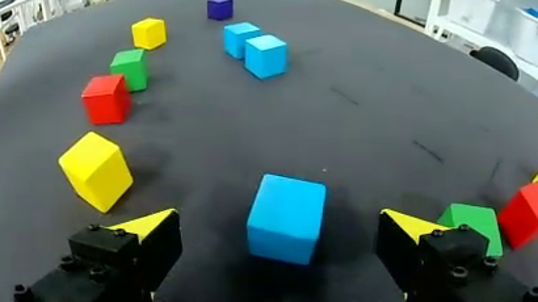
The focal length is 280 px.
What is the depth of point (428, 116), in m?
0.232
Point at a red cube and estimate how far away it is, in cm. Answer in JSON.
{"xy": [106, 99], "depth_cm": 17.7}
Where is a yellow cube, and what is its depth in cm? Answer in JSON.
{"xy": [92, 164], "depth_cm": 11.9}
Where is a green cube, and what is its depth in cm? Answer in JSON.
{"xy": [127, 63], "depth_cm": 21.3}
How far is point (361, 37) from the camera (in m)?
0.377
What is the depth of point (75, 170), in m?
0.114
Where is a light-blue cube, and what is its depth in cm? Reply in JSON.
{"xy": [285, 218], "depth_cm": 10.9}
